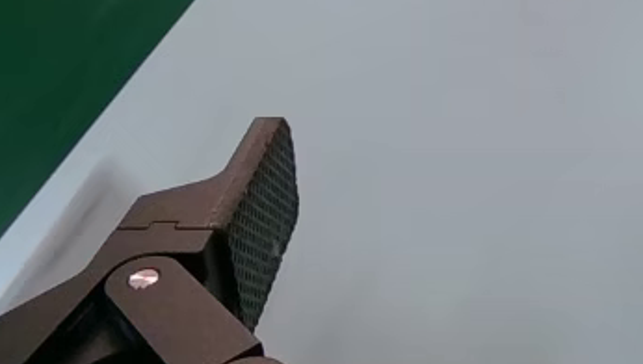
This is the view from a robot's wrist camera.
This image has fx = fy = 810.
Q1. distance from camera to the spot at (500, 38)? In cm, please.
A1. Approx. 51.0 centimeters

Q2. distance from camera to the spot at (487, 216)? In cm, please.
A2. Approx. 47.6 centimeters

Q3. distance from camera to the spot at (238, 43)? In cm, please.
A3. Approx. 51.7 centimeters

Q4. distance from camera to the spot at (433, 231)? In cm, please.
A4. Approx. 47.5 centimeters

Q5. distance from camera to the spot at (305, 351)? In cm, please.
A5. Approx. 46.2 centimeters

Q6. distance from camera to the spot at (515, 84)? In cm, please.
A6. Approx. 50.0 centimeters

